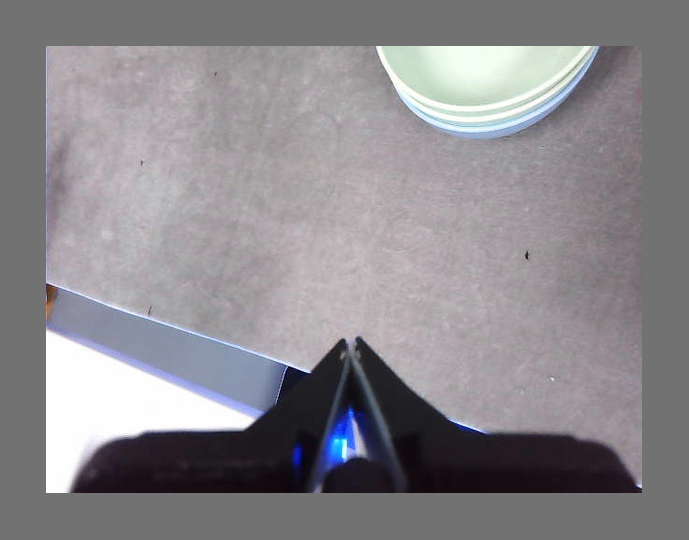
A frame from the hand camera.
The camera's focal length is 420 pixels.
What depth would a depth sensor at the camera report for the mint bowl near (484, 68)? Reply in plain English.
From where the picture was taken, the mint bowl near (484, 68) is about 32.8 centimetres away.
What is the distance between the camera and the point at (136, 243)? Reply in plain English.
The estimated depth of the point at (136, 243) from the camera is 43.5 centimetres.
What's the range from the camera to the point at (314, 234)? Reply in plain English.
Relative to the camera, the point at (314, 234) sits at a depth of 36.5 centimetres.
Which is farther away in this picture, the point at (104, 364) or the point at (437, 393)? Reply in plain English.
Of the point at (104, 364) and the point at (437, 393), the one farther from the camera is the point at (104, 364).
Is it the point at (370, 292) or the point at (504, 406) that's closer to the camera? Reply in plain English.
Of the two, the point at (370, 292) and the point at (504, 406), the one nearest the camera is the point at (504, 406).
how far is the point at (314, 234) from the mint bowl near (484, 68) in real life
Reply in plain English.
Measured in 3D, the distance from the mint bowl near (484, 68) to the point at (314, 234) is 18.8 centimetres.
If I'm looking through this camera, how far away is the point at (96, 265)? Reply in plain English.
The distance from the camera to the point at (96, 265) is 45.1 centimetres.
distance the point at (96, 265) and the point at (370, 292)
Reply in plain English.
The point at (370, 292) lies at a distance from the point at (96, 265) of about 30.9 centimetres.
